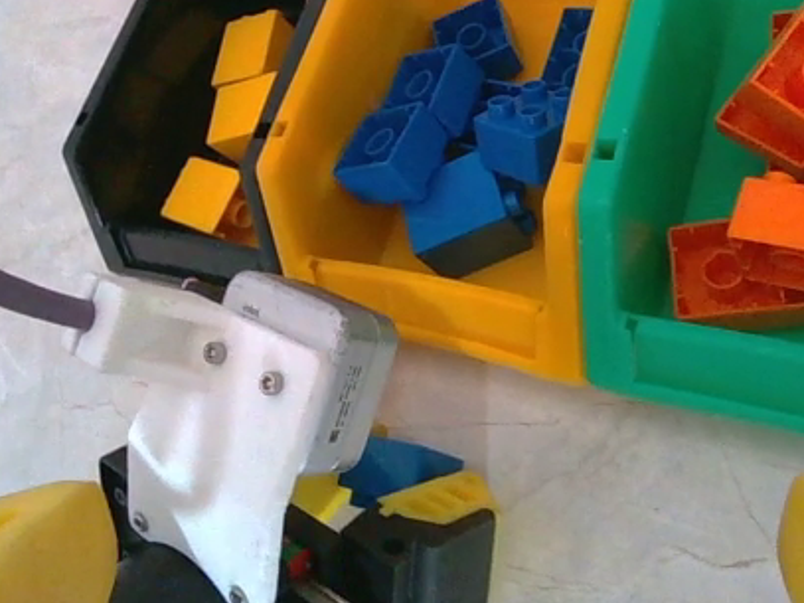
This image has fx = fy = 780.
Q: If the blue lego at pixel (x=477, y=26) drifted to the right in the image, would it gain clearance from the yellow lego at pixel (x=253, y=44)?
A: Yes
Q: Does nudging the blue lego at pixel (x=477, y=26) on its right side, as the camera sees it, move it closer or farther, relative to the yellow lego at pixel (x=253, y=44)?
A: Closer
